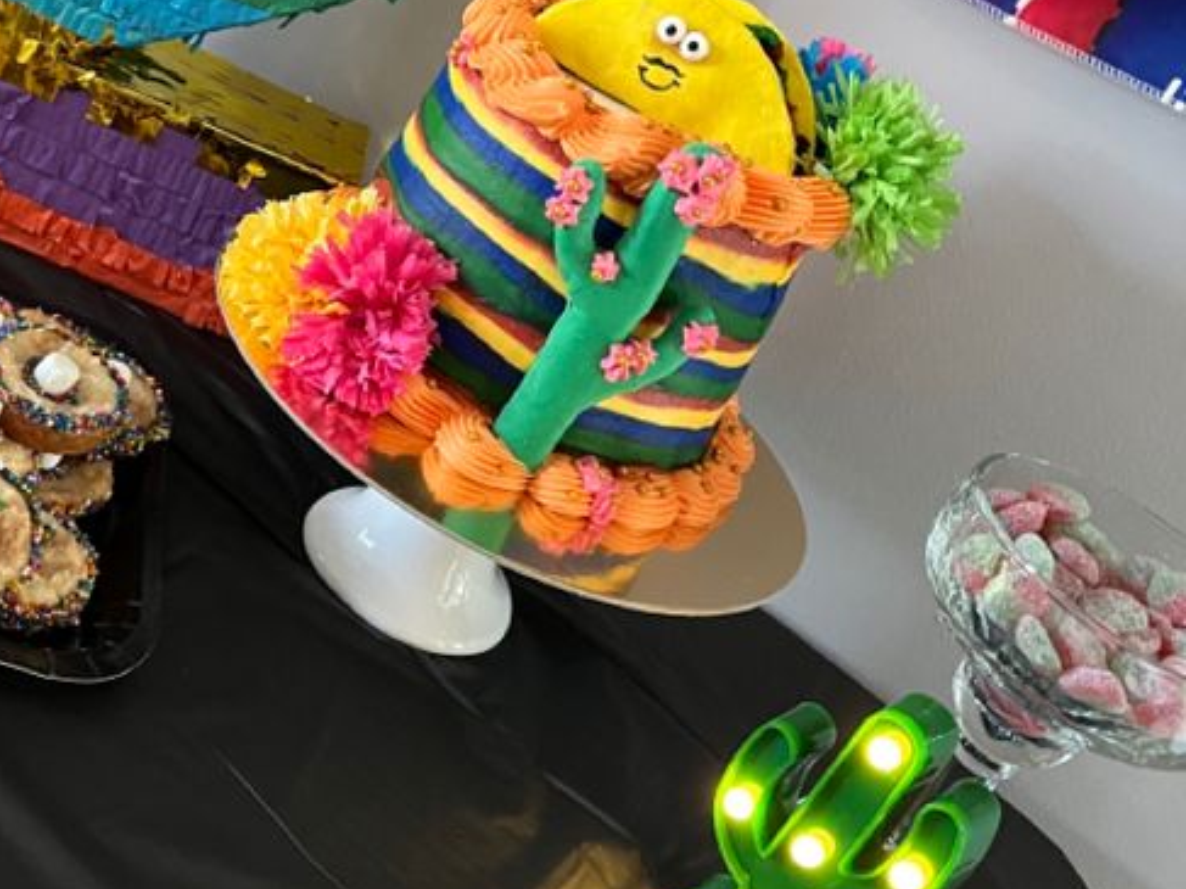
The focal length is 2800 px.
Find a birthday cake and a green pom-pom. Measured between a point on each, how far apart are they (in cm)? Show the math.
Birthday cake: pixel (583, 259), depth ~ 97.1 cm
Green pom-pom: pixel (887, 169), depth ~ 99.8 cm
Difference in the image plane ~ 11.6 cm
Depth difference = 99.8 - 97.1 = 2.7 cm
Distance = sqrt(difference in the image plane**2 + depth difference**2) = sqrt(11.6**2 + 2.7**2) = 11.9 cm
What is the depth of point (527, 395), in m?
0.995
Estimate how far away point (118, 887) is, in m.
0.912
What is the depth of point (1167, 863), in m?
1.179
